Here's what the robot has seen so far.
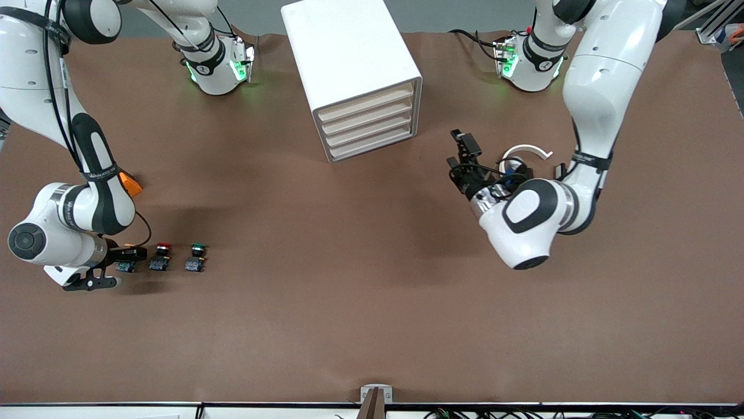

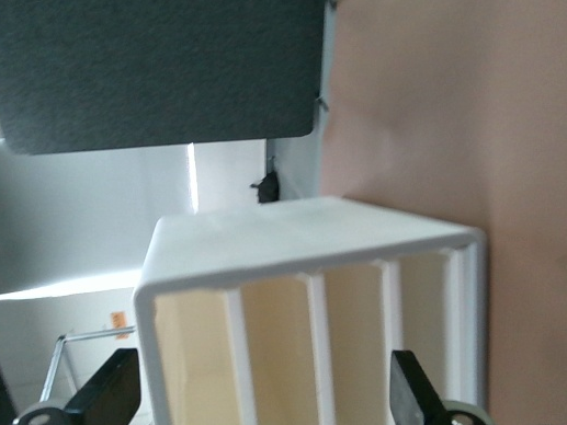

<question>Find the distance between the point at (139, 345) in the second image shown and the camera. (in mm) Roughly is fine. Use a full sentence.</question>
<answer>Seen from the camera, the point at (139, 345) in the second image shown lies at a depth of 304 mm.</answer>
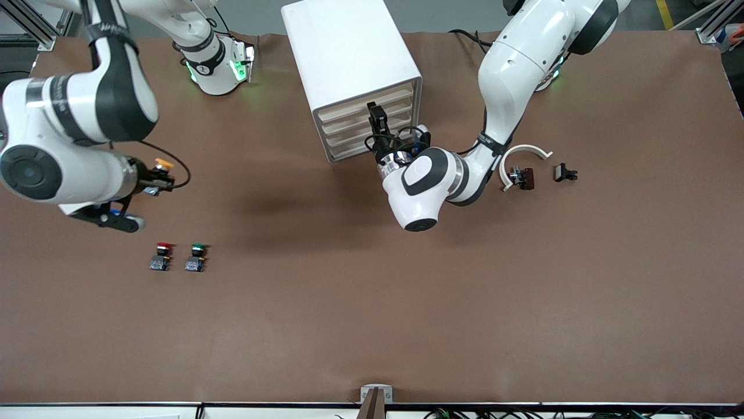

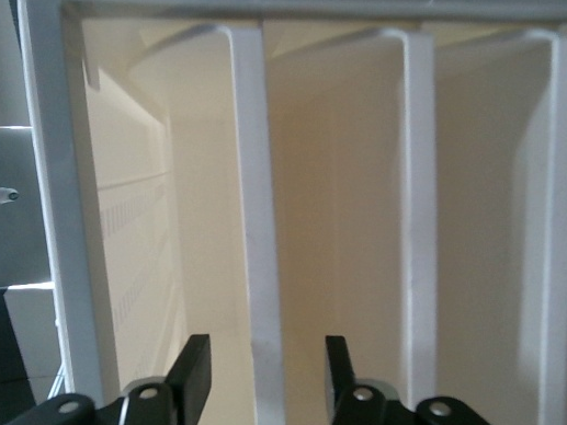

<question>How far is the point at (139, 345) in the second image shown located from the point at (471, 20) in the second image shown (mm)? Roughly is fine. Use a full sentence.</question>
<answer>A straight line from the point at (139, 345) in the second image shown to the point at (471, 20) in the second image shown would be 375 mm long.</answer>
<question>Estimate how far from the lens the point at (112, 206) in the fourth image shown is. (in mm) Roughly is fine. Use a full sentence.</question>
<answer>Along the camera's viewing axis, the point at (112, 206) in the fourth image shown is 208 mm out.</answer>
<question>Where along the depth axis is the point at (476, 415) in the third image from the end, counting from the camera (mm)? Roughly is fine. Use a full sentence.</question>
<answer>Seen from the camera, the point at (476, 415) in the third image from the end lies at a depth of 110 mm.</answer>
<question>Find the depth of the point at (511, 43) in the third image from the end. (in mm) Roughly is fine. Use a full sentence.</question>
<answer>The image puts the point at (511, 43) in the third image from the end at a depth of 319 mm.</answer>
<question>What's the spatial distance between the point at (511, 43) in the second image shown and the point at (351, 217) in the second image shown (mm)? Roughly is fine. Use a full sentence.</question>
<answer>The estimated distance from the point at (351, 217) in the second image shown to the point at (511, 43) in the second image shown is 230 mm.</answer>
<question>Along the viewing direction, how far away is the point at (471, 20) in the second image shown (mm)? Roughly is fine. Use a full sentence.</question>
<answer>The distance from the camera to the point at (471, 20) in the second image shown is 360 mm.</answer>
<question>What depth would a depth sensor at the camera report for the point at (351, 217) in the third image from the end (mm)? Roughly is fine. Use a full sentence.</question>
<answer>Along the camera's viewing axis, the point at (351, 217) in the third image from the end is 478 mm out.</answer>
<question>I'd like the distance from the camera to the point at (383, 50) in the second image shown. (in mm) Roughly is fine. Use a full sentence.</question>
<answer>The distance from the camera to the point at (383, 50) in the second image shown is 517 mm.</answer>
